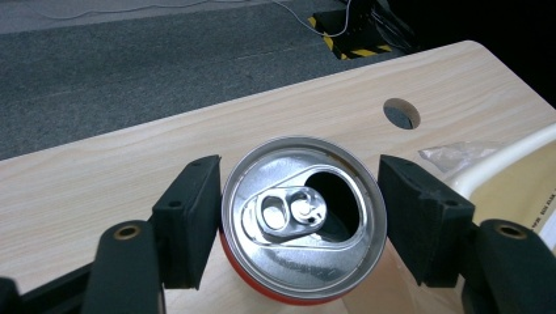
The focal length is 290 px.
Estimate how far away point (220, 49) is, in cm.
126.2
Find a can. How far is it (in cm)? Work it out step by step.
Position in the image: (303, 225)
Endpoints: (222, 220), (386, 220)
Apparent span = 386 - 222 = 164 px
Physical span ~ 5.1 cm
Depth = focal length * physical span / apparent span = 290 * 5.1 / 164 = 9.0 cm
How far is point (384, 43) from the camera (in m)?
1.46
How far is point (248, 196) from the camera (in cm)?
9.2
